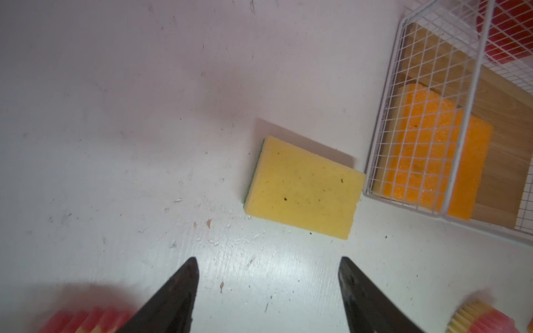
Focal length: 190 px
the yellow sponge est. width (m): 0.068
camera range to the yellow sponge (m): 0.181
